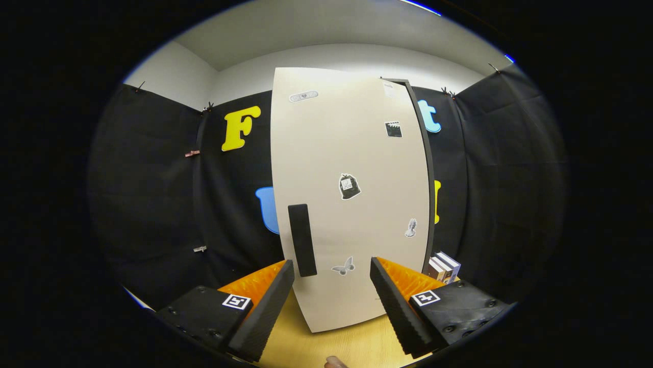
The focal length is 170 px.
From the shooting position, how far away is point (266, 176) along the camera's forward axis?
779 mm

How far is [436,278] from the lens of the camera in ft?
1.389

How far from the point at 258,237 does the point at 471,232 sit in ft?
3.973

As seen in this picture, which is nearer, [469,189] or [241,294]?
[241,294]

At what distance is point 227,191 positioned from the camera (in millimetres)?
773

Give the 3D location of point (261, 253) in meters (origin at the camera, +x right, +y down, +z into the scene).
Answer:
(-0.359, 0.372, 0.763)

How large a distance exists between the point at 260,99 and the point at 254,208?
707 mm

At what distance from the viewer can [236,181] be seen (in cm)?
78.5

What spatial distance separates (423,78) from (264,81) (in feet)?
3.550

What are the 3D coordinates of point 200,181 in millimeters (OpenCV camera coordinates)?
(-741, -63, 741)

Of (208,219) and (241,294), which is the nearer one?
(241,294)

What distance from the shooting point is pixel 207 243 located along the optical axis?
2.330 ft

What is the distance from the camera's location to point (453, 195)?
756mm

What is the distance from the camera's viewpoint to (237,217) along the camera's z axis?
76.1cm

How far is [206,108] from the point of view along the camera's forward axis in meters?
0.779

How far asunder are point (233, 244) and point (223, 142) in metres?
0.657
